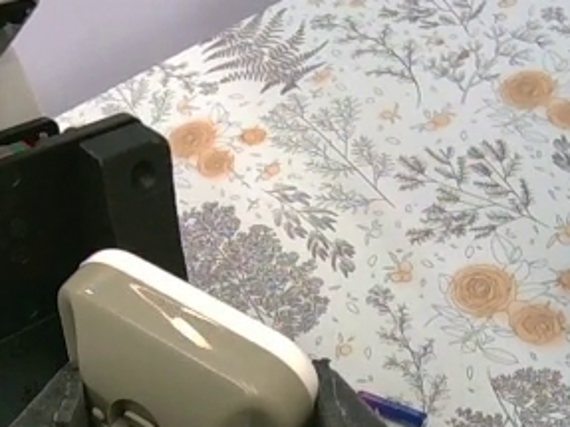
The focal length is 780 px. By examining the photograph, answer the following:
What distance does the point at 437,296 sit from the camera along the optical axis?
50.3 centimetres

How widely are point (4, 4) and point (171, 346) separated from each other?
78mm

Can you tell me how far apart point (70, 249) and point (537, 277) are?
0.362 m

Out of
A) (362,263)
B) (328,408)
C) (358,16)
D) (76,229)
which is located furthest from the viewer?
(358,16)

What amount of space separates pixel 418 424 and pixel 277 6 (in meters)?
0.446

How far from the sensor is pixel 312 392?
124 millimetres

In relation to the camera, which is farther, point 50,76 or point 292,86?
point 50,76

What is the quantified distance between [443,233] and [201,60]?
30.6 cm

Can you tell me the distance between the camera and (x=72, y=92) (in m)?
0.756

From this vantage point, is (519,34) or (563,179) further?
(519,34)

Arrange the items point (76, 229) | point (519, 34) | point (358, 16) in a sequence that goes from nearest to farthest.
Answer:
1. point (76, 229)
2. point (519, 34)
3. point (358, 16)

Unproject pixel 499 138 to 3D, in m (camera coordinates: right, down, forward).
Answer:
(0.151, -0.052, 0.578)

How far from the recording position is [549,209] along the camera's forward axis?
1.731ft

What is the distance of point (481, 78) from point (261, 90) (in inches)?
7.03

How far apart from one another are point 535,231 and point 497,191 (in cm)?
4.2

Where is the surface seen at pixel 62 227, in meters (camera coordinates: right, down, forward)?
(-0.058, 0.004, 0.201)

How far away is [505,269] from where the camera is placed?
0.505 metres

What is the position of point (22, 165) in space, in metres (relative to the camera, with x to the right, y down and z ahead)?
(-0.063, -0.012, 0.185)

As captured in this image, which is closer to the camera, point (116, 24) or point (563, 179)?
point (563, 179)

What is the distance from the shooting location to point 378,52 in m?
0.672

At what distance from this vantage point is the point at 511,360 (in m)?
0.463

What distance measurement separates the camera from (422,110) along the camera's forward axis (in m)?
0.614

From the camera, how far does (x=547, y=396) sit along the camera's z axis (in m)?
0.444
